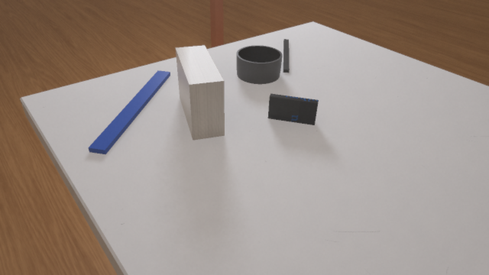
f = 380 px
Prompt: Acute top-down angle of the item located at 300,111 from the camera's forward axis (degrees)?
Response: 77 deg

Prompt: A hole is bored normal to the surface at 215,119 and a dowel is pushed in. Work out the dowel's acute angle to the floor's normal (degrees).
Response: 90 deg

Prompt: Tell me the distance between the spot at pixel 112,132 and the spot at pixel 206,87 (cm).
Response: 11.5 cm

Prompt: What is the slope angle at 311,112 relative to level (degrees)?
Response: 90 deg

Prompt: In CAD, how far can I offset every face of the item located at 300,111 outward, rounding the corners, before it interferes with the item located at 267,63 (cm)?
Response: 8.0 cm

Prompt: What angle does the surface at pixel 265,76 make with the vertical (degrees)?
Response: 3 deg

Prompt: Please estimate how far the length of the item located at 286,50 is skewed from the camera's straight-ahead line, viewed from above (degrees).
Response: 4 deg

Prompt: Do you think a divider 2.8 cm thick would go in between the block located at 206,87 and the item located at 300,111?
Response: yes

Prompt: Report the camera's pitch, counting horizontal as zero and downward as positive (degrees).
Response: 35 deg

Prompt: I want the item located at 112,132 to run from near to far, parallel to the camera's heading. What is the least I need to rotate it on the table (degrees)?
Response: 10 deg

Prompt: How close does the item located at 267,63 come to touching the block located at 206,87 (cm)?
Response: 6.1 cm

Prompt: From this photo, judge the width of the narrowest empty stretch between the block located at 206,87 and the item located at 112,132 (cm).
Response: 3.3 cm

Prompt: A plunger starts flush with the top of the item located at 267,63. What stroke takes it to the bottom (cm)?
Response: 2.8 cm

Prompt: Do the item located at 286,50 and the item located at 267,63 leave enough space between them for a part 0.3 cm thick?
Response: yes

